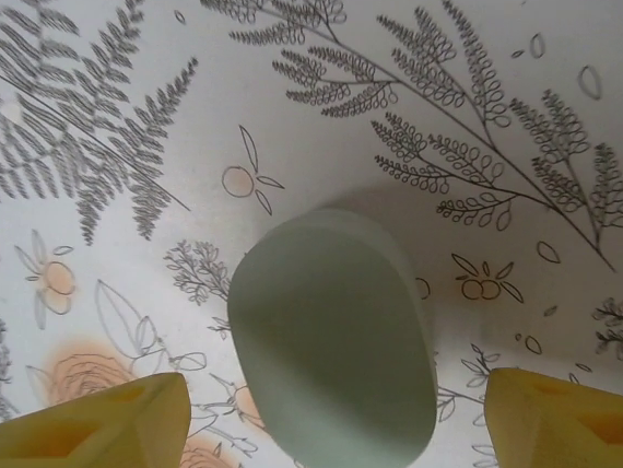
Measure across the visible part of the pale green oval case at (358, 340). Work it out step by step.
Real span ~ 4.0 cm
Edges: (243, 373), (423, 322)
Span in the image = sqrt((423 - 243)**2 + (373 - 322)**2) = 187 px
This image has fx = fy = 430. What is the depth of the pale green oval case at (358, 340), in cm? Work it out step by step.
Depth = focal length * real span / span in the image = 430 * 4.0 / 187 = 9.2 cm
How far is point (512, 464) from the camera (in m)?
0.083
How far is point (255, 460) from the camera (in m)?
0.129
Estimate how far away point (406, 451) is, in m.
0.088
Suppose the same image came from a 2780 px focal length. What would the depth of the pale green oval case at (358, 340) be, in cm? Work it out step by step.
Depth = focal length * real span / span in the image = 2780 * 4.0 / 187 = 59.5 cm
